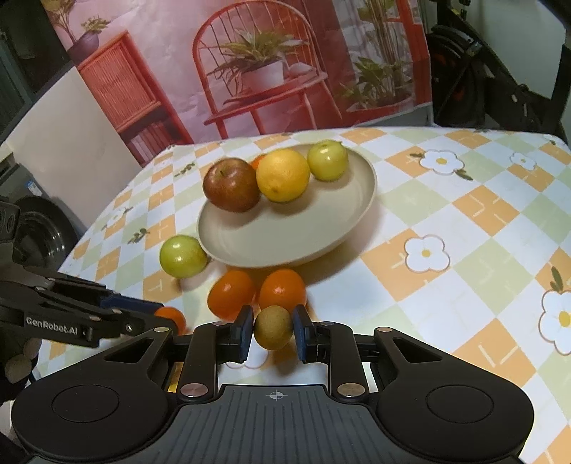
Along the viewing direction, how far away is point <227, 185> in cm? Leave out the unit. 27.5
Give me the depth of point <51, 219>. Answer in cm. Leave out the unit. 96.9
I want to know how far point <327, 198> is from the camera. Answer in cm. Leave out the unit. 27.5
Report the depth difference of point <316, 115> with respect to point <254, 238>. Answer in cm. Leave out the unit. 61.4
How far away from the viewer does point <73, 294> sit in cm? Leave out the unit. 18.3
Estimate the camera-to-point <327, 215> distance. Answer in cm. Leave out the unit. 25.9
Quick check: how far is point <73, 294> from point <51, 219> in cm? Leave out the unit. 122.6
